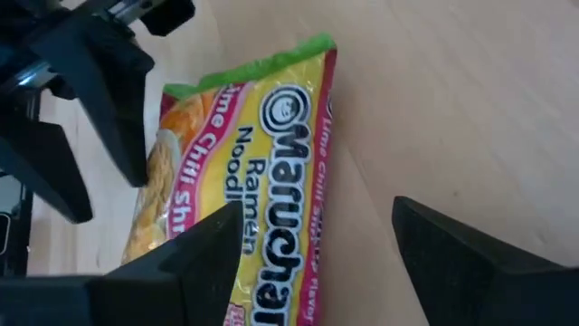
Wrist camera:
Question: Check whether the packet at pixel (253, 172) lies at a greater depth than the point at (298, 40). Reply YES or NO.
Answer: NO.

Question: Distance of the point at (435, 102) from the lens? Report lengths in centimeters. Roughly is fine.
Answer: Estimated at 12 cm.

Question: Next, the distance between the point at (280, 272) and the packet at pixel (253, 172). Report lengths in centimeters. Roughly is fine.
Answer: They're about 4 cm apart.

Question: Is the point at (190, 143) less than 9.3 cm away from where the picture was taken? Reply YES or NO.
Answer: NO.

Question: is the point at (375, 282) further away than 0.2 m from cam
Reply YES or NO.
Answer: NO.

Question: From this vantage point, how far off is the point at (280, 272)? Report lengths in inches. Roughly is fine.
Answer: It's about 4 in away.

